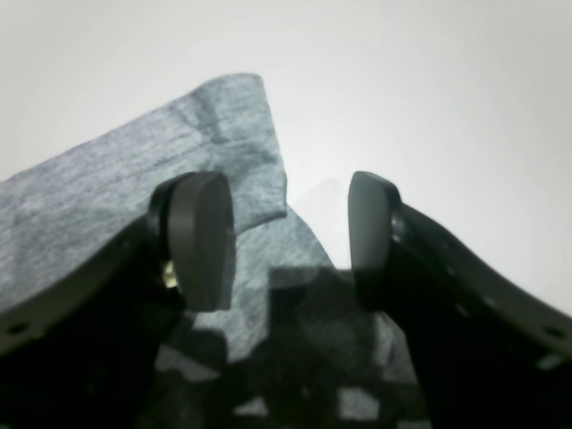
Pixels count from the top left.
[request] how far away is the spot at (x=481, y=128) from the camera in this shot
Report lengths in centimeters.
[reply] 12.2 centimeters
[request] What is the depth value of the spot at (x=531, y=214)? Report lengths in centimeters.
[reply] 11.9 centimeters
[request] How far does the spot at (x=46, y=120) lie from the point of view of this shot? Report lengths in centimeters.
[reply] 13.3 centimeters
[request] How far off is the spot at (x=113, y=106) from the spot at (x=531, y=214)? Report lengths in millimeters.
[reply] 168 millimeters
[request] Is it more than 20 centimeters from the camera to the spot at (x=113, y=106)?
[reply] no
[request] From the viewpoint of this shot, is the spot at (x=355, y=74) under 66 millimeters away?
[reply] no
